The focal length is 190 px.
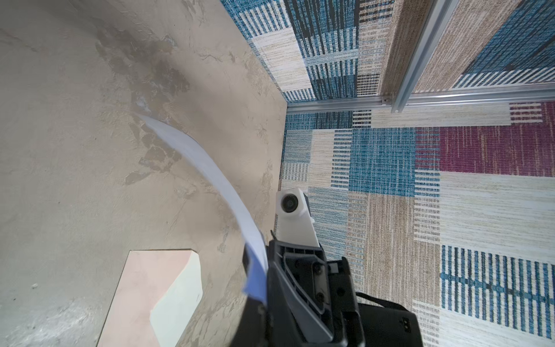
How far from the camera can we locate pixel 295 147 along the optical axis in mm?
800

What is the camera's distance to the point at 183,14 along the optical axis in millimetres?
303

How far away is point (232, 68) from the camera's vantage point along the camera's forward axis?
1.395 ft

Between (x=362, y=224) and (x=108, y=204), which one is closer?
(x=108, y=204)

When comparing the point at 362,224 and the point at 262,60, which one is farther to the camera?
the point at 362,224

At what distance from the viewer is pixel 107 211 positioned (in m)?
0.224

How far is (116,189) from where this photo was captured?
23.0 cm

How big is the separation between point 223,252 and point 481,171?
2.415ft

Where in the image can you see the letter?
[210, 168]

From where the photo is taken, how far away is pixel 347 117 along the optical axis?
0.734m

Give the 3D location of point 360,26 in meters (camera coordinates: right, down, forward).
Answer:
(0.210, -0.296, 0.434)

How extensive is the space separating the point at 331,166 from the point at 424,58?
39.2cm

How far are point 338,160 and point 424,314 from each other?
483 millimetres

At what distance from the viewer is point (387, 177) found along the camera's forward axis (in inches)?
25.41

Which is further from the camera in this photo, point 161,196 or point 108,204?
point 161,196

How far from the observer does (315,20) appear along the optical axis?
17.12 inches

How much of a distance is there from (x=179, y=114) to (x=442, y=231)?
0.742 metres

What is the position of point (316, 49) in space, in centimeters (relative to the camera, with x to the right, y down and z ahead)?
(13.3, -29.4, 51.6)
